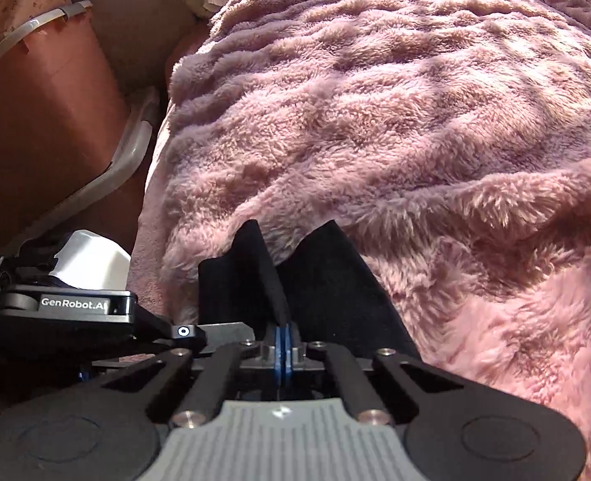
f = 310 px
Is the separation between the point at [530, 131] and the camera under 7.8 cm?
no
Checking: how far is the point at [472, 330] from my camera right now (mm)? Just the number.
136
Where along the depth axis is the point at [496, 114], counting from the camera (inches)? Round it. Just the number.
8
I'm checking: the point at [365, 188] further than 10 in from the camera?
no
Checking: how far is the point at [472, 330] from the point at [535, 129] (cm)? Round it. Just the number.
18
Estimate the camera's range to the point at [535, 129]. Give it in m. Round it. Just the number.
0.19
